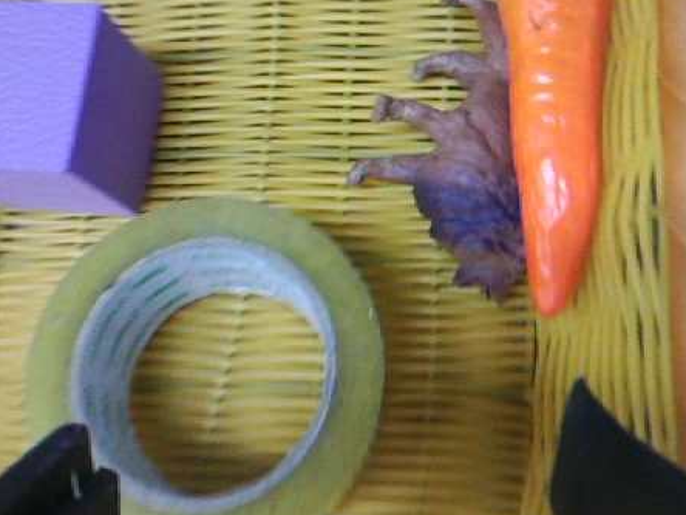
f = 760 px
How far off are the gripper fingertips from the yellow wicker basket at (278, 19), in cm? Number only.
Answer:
24.8
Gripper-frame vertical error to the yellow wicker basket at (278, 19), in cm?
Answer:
up 5.5
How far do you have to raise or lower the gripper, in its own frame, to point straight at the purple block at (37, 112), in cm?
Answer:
up 2.9
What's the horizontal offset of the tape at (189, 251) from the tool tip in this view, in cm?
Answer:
left 4.6
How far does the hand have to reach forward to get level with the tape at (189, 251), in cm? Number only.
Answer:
14.2
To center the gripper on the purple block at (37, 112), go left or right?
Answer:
left
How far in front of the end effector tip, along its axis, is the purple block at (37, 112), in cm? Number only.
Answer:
15.9
